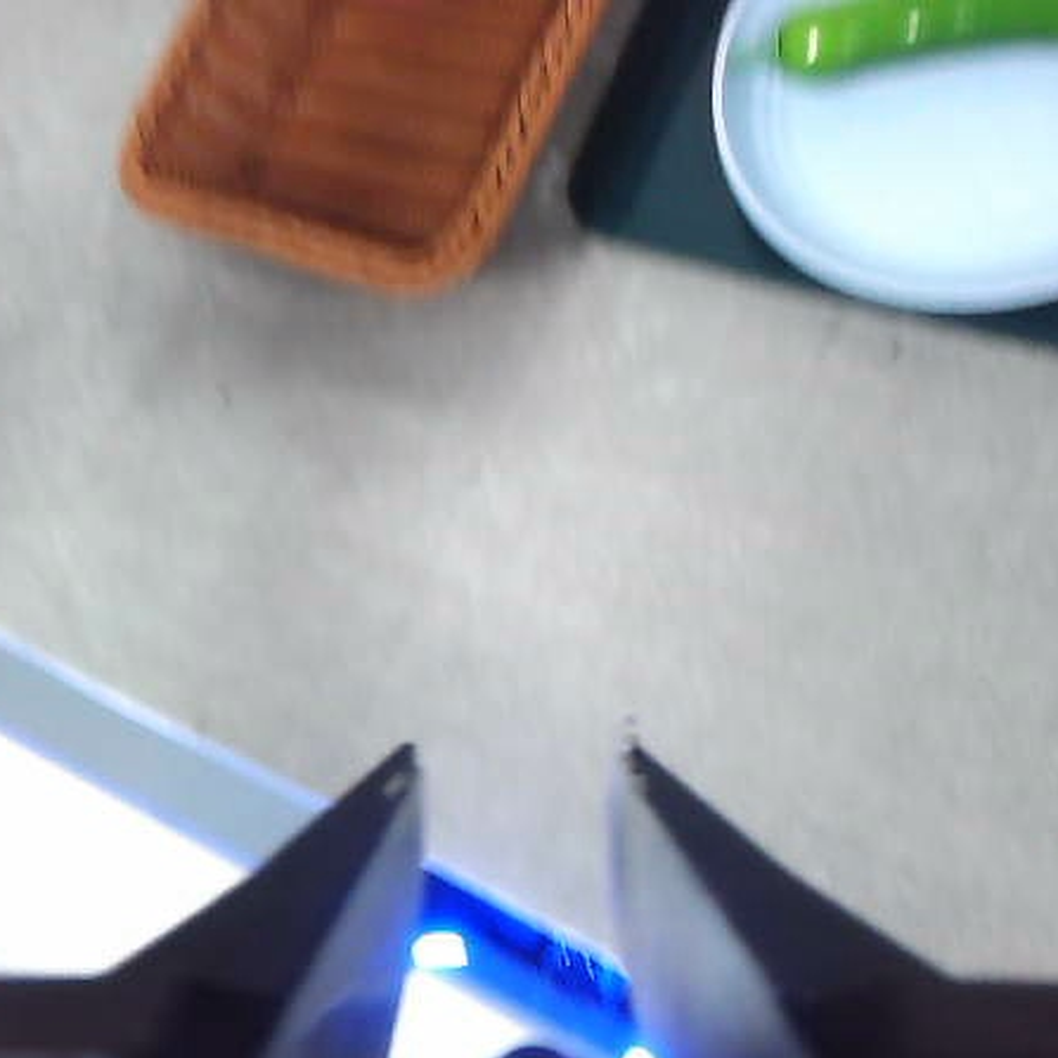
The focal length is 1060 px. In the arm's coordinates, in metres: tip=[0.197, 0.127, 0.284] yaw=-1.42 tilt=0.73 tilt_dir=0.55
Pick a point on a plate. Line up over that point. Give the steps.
Plate: pixel (1011, 176)
Where the gripper would land: (756, 846)
Error right in the picture ≈ 0.107 m
Error up in the picture ≈ 0.239 m
Picture right, in the arm's axes = (cos(yaw), sin(yaw)) = (cos(-1.42), sin(-1.42)) = (0.150, -0.989)
Picture up, in the arm's axes = (-sin(yaw), cos(yaw)) = (0.989, 0.150)
Move = error right × picture right + error up × picture up = 0.107 × (0.150, -0.989) + 0.239 × (0.989, 0.150) = (0.252, -0.070) m
New position = tip + move = (0.197, 0.127) + (0.252, -0.070) = (0.449, 0.057) m
Length of the move = √(0.252² + (-0.070)²) = 0.262 m
Lined up before moving (within 0.02 m)? 0.262 ≥ 0.02, so no
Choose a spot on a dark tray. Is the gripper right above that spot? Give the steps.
Dark tray: pixel (649, 183)
Where the gripper would land: (756, 846)
Error right in the picture ≈ -0.028 m
Error up in the picture ≈ 0.267 m
Picture right, in the arm's axes = (cos(yaw), sin(yaw)) = (cos(-1.42), sin(-1.42)) = (0.150, -0.989)
Picture up, in the arm's axes = (-sin(yaw), cos(yaw)) = (0.989, 0.150)
Move = error right × picture right + error up × picture up = -0.028 × (0.150, -0.989) + 0.267 × (0.989, 0.150) = (0.260, 0.068) m
New position = tip + move = (0.197, 0.127) + (0.260, 0.068) = (0.457, 0.195) m
Length of the move = √(0.260² + 0.068²) = 0.269 m
Lined up (within 0.02 m)? 0.269 ≥ 0.02, so no
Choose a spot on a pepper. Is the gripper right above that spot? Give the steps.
Pepper: pixel (843, 36)
Where the gripper would land: (756, 846)
Error right in the picture ≈ 0.052 m
Error up in the picture ≈ 0.299 m
Picture right, in the arm's axes = (cos(yaw), sin(yaw)) = (cos(-1.42), sin(-1.42)) = (0.150, -0.989)
Picture up, in the arm's axes = (-sin(yaw), cos(yaw)) = (0.989, 0.150)
Move = error right × picture right + error up × picture up = 0.052 × (0.150, -0.989) + 0.299 × (0.989, 0.150) = (0.304, -0.007) m
New position = tip + move = (0.197, 0.127) + (0.304, -0.007) = (0.501, 0.120) m
Length of the move = √(0.304² + (-0.007)²) = 0.304 m
Lined up (within 0.02 m)? 0.304 ≥ 0.02, so no
